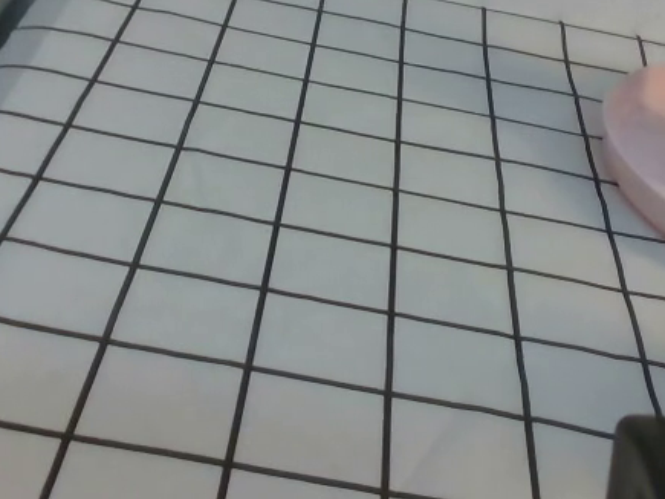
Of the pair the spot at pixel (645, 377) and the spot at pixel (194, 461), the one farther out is the spot at pixel (645, 377).
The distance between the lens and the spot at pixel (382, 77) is 49.7 cm.
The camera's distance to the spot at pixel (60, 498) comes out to 27.2 cm.
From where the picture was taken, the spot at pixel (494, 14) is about 58.0 cm away.
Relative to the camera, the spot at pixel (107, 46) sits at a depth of 46.9 cm.
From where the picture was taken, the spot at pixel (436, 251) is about 39.2 cm away.
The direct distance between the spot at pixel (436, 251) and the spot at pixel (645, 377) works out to 9.6 cm.
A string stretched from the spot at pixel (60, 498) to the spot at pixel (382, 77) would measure 29.8 cm.
